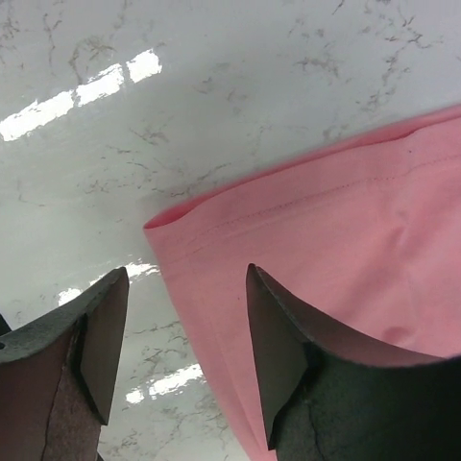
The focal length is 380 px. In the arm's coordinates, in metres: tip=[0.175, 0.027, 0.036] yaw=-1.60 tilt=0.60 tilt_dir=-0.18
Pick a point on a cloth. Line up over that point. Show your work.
Cloth: pixel (372, 225)
Spot straight below the gripper: (178, 254)
Error right in the picture ≈ 0.094 m
Error up in the picture ≈ 0.012 m
Picture right, in the arm's axes = (cos(yaw), sin(yaw)) = (cos(-1.60), sin(-1.60)) = (-0.029, -1.000)
Picture up, in the arm's axes = (-sin(yaw), cos(yaw)) = (1.000, -0.029)
Move = error right × picture right + error up × picture up = 0.094 × (-0.029, -1.000) + 0.012 × (1.000, -0.029) = (0.009, -0.094) m
Target = tip + move = (0.175, 0.027) + (0.009, -0.094) = (0.184, -0.067) m
Distance to move = √(0.009² + (-0.094)²) = 0.094 m
Lined up to begin with (within 0.02 m)? 0.094 ≥ 0.02, so no
